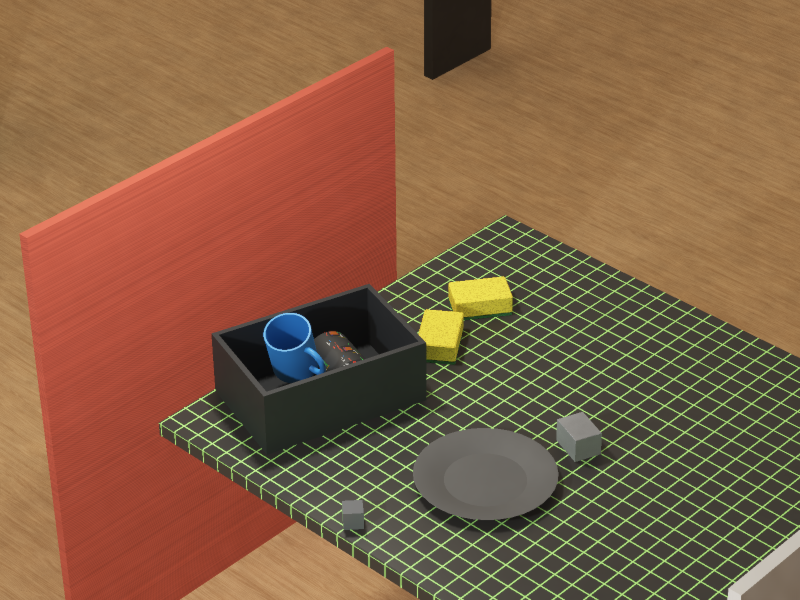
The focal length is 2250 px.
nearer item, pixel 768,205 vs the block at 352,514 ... the block at 352,514
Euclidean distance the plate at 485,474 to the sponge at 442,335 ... 0.3 m
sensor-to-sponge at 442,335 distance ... 3.9 m
